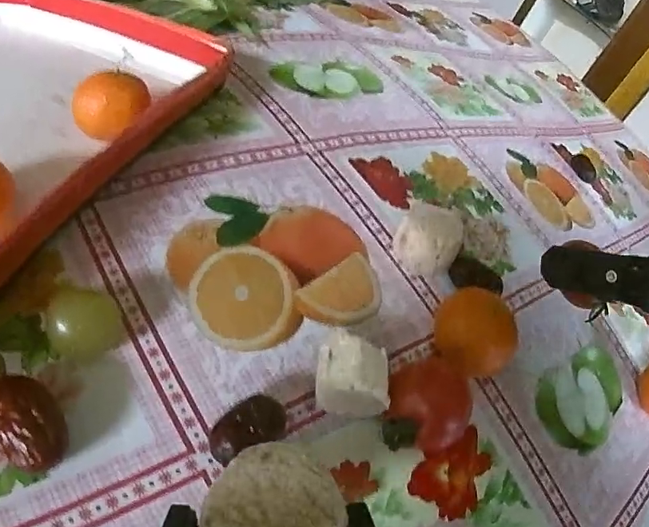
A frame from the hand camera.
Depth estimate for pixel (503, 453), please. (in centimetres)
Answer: 18.1 cm
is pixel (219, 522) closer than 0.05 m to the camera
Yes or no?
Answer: no
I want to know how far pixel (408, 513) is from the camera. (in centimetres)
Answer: 15.2 cm
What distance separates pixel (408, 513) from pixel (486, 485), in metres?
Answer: 0.038 m
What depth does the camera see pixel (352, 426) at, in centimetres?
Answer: 16.5 cm
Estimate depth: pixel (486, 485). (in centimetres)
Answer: 16.9 cm
